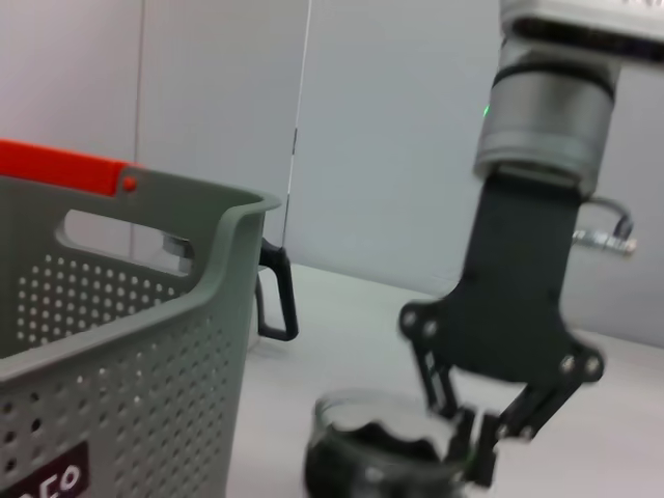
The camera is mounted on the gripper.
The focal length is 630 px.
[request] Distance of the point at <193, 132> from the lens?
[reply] 703 mm.
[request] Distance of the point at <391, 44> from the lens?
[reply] 886 mm.
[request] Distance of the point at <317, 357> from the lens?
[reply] 628 mm.
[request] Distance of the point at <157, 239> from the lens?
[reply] 667 mm.
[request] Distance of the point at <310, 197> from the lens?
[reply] 967 mm.
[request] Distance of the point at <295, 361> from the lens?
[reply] 612 mm.
